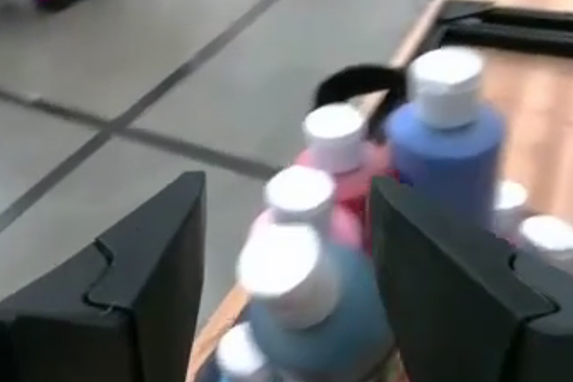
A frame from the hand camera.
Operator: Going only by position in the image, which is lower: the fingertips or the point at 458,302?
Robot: The point at 458,302.
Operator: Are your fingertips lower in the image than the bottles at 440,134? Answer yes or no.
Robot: Yes.
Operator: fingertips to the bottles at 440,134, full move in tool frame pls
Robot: Right 7.5cm; down 3.3cm; forward 12.1cm.
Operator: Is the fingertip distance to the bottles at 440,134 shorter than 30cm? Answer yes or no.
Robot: Yes.
